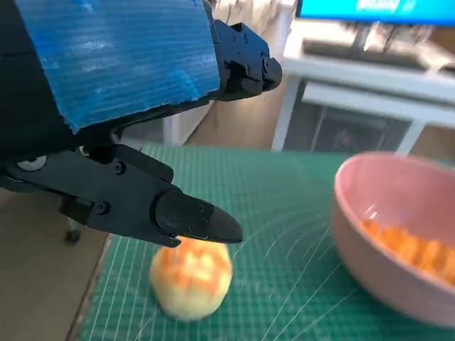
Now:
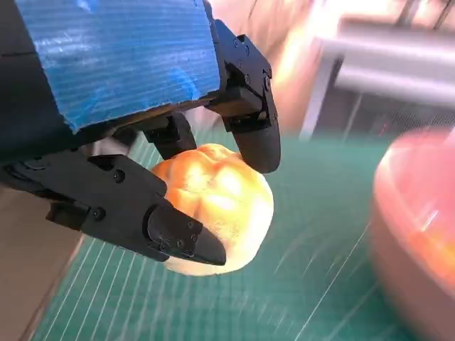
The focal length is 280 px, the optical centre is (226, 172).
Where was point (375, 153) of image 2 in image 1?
[336, 162]
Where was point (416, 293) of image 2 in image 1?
[360, 262]
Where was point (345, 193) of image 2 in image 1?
[313, 197]
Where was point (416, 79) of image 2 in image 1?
[370, 95]
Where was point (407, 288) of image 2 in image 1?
[355, 259]
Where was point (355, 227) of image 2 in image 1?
[322, 223]
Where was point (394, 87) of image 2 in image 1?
[352, 102]
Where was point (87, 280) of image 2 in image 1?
[117, 277]
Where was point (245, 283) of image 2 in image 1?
[242, 270]
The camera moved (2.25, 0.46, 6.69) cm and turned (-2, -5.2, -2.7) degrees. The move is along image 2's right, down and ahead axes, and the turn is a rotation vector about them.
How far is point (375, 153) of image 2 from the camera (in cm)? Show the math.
Match in image 1: (336, 162)
Lens distortion: small
Corrected for the turn = (336, 162) rotated by (2, 5.2, 2.7) degrees = (367, 158)
Disparity in x = 367 - 375 = -8 px, too small to triangulate
Estimated depth ≈ 38.8 cm
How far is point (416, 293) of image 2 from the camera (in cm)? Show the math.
Match in image 1: (360, 262)
Lens distortion: small
Corrected for the turn = (360, 262) rotated by (2, 5.2, 2.7) degrees = (387, 262)
Disparity in y = 262 - 293 = -31 px
Pixels from centre = 262 - 172 = 90 px
Depth = (focal length · move down - pixels from centre · move ahead) / disparity = (280 · 0.46 - 90 · 6.69) / (-31) = (128.8 - 602.1) / (-31) = -473.3 / (-31) = 15.3 cm
